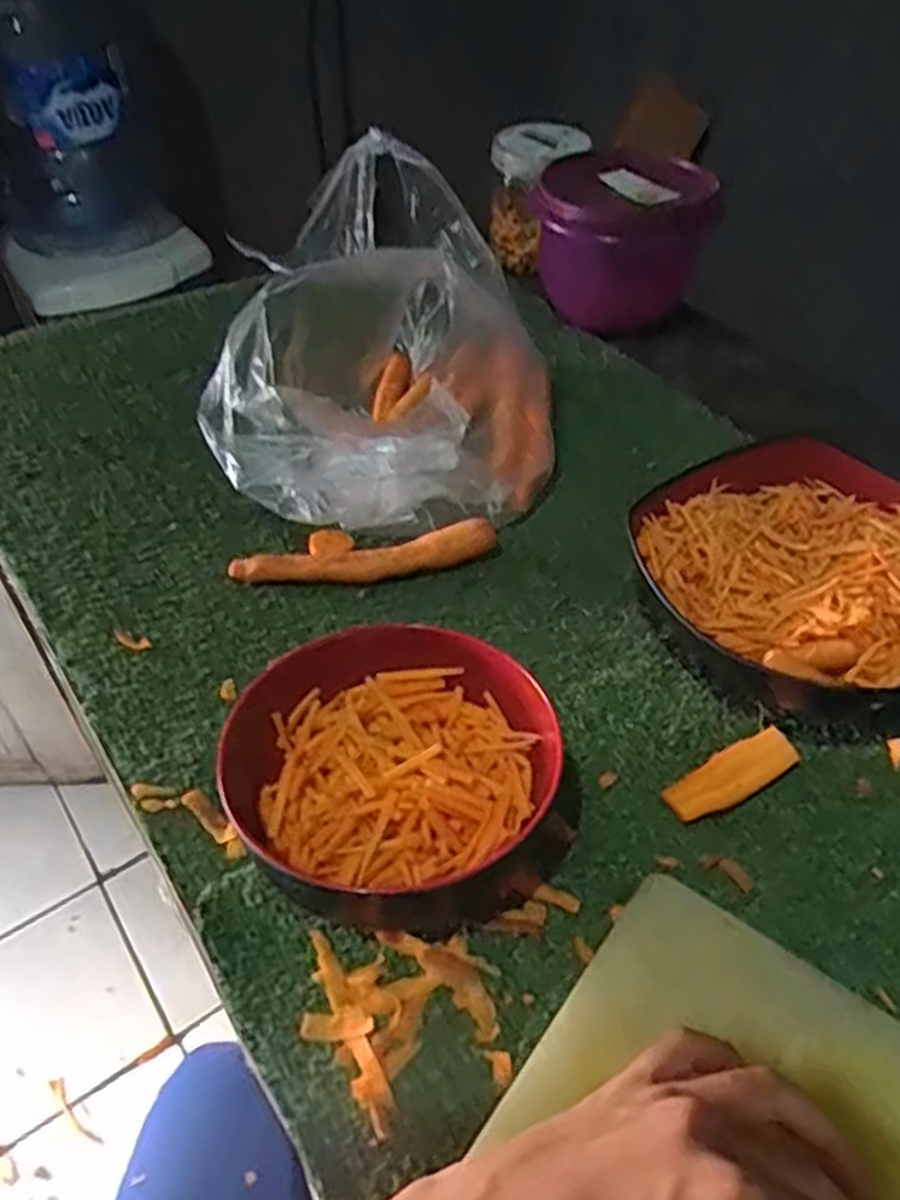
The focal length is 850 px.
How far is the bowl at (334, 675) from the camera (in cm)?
39.2
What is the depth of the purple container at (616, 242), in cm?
71.1
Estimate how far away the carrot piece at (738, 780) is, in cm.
41.8
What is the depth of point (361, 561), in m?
0.508
